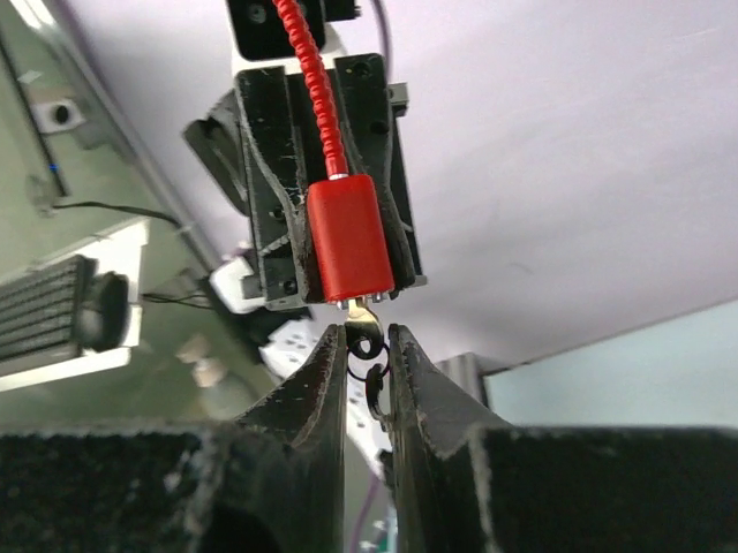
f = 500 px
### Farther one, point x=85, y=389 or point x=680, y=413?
That's point x=85, y=389.

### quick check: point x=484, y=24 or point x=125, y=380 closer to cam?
Point x=484, y=24 is the nearer one.

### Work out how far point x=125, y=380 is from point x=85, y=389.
The distance is about 19.5 cm.

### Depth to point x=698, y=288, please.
Maybe 70.9 cm.

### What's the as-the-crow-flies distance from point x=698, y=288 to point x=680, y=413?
My estimate is 25.1 cm.

